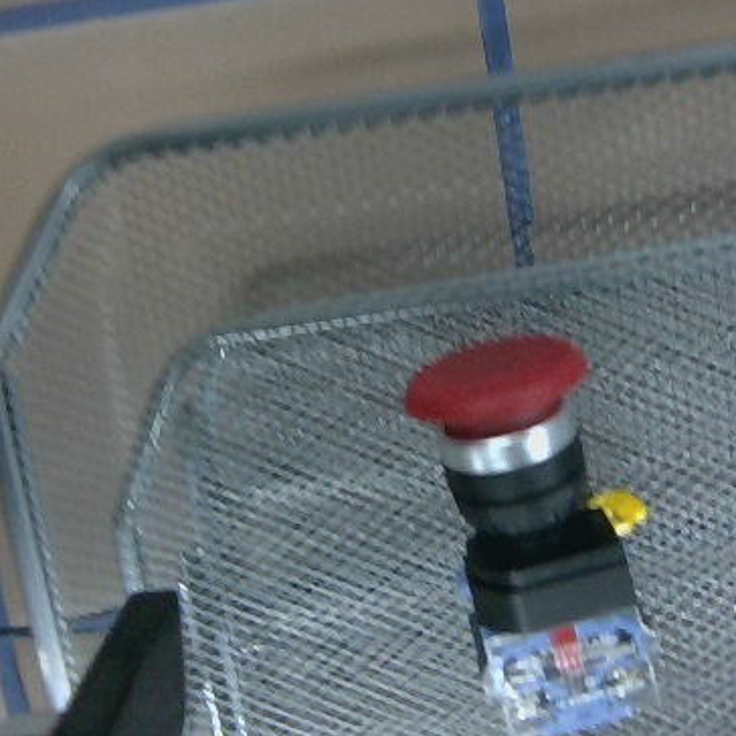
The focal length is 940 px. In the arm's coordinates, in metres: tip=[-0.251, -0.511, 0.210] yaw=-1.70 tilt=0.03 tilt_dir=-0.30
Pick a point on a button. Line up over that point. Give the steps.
Button: pixel (520, 514)
Where the gripper would land: (430, 420)
Gap right in the picture ≈ 0.027 m
Gap up in the picture ≈ -0.027 m
Picture right, in the arm's axes = (cos(yaw), sin(yaw)) = (cos(-1.70), sin(-1.70)) = (-0.129, -0.992)
Picture up, in the arm's axes = (-sin(yaw), cos(yaw)) = (0.992, -0.129)
Move = gap right × picture right + gap up × picture up = 0.027 × (-0.129, -0.992) + (-0.027) × (0.992, -0.129) = (-0.030, -0.023) m
New position = tip + move = (-0.251, -0.511) + (-0.030, -0.023) = (-0.281, -0.534) m
Length of the move = √((-0.030)² + (-0.023)²) = 0.038 m
Already lined up (within 0.02 m)? 0.038 ≥ 0.02, so no
